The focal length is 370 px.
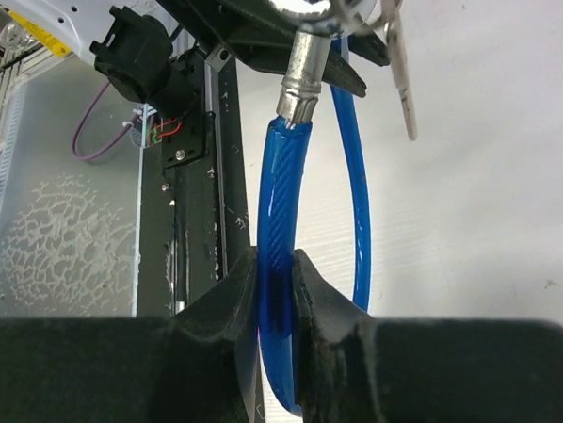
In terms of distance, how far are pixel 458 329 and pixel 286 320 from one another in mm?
96

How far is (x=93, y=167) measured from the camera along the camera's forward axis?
58.6cm

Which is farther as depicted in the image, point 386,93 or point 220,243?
point 220,243

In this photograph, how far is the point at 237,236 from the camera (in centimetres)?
43.7

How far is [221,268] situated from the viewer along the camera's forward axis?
0.43 m

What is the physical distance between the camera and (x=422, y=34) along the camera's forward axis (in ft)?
1.36

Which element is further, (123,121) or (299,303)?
(123,121)

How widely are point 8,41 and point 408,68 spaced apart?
941 millimetres

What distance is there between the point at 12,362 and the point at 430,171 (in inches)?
14.74

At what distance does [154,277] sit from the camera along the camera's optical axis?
0.46 m

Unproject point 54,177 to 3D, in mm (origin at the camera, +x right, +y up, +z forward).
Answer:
(-391, 58, 625)

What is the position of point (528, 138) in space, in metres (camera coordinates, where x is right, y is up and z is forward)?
(0.225, 0.066, 0.334)

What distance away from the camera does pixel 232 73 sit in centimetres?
53.0

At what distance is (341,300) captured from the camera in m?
0.09

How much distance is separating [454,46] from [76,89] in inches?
25.37

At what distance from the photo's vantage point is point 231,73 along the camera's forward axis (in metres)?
0.53

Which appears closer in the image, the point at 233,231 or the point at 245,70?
the point at 233,231
